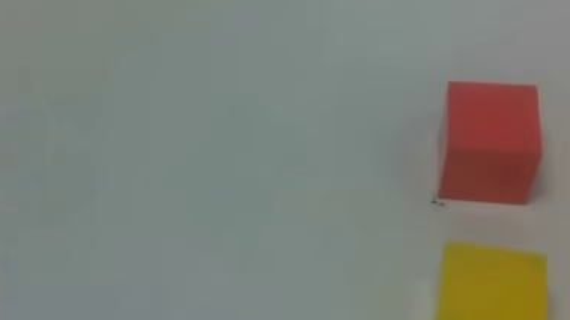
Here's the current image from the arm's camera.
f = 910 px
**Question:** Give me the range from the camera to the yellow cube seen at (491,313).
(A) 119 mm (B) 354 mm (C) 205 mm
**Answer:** B

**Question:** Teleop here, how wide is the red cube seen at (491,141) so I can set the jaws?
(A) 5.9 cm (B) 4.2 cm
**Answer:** B

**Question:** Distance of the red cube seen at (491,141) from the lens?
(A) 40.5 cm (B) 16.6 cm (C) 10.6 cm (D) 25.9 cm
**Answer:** A

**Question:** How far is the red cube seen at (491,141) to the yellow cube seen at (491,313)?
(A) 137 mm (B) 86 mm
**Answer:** B

